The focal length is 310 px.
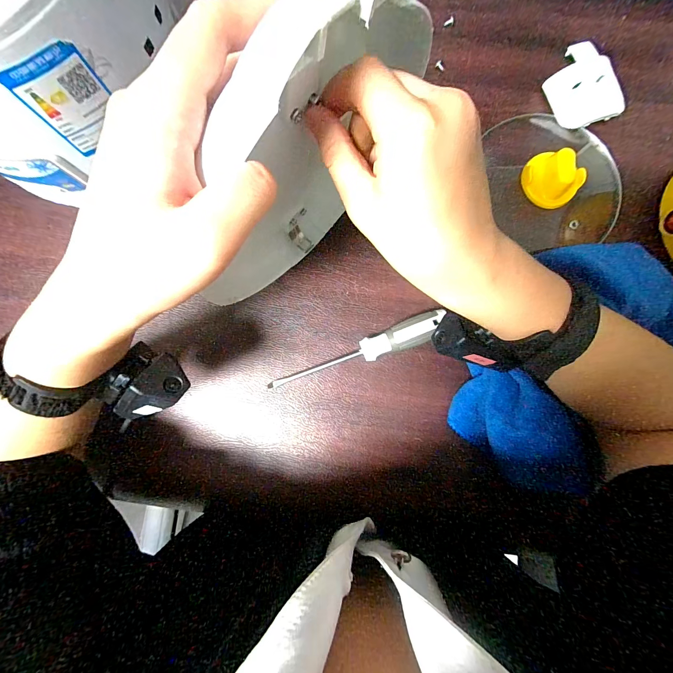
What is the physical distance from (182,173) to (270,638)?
0.206 m

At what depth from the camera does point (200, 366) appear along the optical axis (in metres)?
0.314

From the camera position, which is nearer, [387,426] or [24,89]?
[24,89]

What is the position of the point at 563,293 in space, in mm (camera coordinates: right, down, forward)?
(138, -26, 189)

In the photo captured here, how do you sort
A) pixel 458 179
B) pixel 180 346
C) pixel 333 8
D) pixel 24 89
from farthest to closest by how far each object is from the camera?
pixel 180 346 → pixel 24 89 → pixel 458 179 → pixel 333 8

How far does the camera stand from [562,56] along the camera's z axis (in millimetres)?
325

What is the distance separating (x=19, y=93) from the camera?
0.589 ft

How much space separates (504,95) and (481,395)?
0.325 m

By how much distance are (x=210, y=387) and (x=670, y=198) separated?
49.8 cm

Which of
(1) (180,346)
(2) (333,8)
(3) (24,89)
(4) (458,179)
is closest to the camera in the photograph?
(2) (333,8)

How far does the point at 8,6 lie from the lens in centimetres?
15.3

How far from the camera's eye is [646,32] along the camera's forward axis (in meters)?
0.349

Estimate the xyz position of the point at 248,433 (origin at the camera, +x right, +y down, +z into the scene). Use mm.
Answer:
(-88, 98, 311)

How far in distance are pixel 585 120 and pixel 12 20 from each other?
46.3 centimetres

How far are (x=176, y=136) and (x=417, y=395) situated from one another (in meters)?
0.278

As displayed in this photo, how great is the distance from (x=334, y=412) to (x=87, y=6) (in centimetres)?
32.6

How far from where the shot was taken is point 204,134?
12.2cm

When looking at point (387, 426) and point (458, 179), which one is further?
point (387, 426)

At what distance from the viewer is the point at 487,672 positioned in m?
0.126

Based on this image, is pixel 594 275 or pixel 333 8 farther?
pixel 594 275

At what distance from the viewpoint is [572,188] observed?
0.994 ft

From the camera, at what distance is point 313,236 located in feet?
1.040

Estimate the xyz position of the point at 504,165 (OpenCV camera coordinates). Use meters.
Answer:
(0.199, -0.203, 0.368)
